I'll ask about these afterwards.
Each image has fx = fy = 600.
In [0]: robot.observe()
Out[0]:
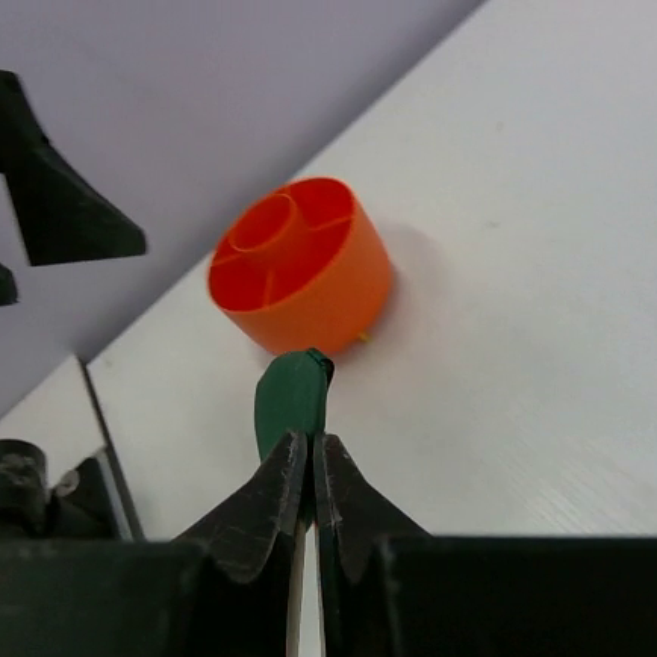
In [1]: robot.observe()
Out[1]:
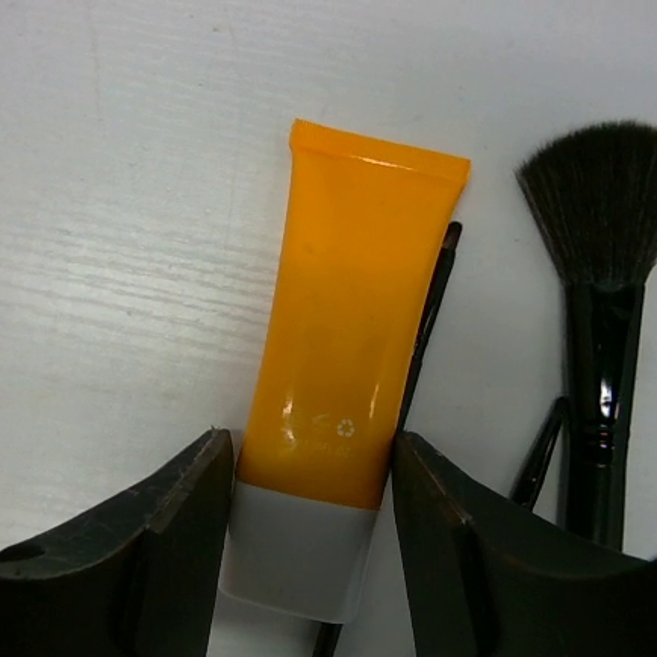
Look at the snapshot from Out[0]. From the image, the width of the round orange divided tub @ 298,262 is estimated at 13.7 cm.
